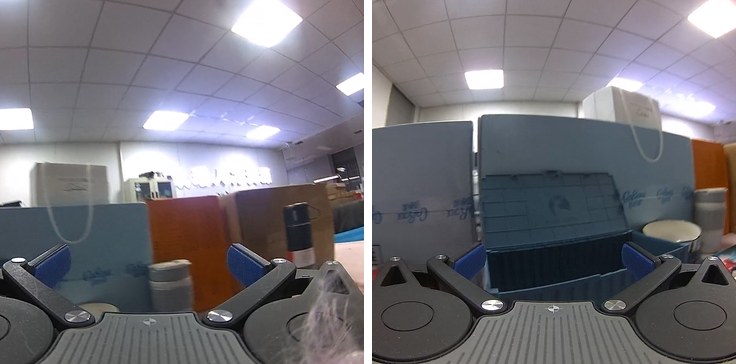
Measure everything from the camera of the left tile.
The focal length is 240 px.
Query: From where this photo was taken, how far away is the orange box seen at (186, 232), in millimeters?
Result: 564
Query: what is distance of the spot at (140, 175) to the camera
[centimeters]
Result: 411.2
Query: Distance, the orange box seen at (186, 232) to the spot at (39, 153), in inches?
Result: 154.1
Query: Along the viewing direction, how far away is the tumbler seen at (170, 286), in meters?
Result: 0.412
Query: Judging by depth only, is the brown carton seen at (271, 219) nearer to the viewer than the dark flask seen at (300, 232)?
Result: No
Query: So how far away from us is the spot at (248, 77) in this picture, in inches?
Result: 114.7
